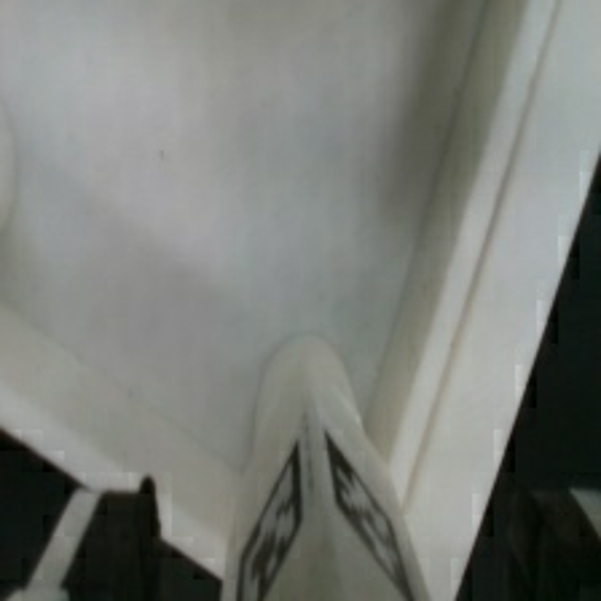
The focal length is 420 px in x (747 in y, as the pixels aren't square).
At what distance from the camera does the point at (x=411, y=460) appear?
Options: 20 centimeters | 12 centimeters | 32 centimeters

12 centimeters

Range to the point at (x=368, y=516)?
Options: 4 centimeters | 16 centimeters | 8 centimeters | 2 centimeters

8 centimeters

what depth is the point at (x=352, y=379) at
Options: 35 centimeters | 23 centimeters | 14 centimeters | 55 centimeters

14 centimeters

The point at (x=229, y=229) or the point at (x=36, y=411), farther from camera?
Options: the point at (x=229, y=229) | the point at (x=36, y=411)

the point at (x=229, y=229)

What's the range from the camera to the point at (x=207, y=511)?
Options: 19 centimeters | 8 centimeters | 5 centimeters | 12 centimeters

12 centimeters

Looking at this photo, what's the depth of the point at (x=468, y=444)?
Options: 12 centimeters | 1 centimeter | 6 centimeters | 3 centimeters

12 centimeters

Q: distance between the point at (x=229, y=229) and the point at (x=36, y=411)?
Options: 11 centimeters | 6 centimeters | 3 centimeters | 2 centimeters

6 centimeters

